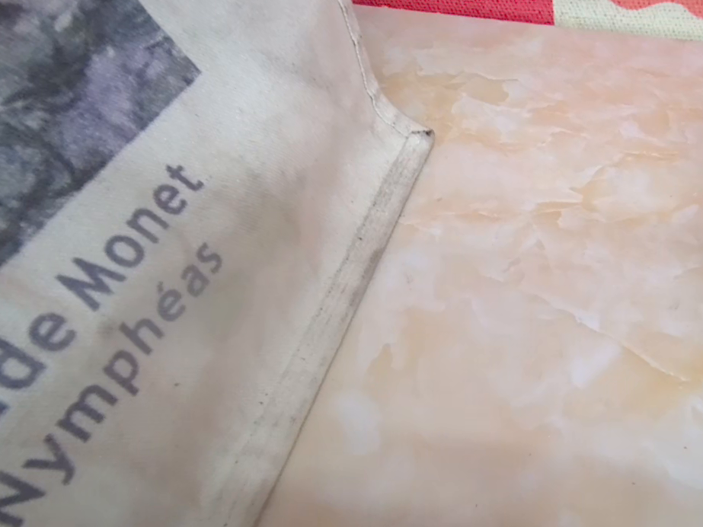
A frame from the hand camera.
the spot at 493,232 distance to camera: 224 mm
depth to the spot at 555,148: 259 mm
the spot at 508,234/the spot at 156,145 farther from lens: the spot at 508,234
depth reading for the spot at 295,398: 183 mm
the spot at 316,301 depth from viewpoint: 208 mm
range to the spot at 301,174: 202 mm
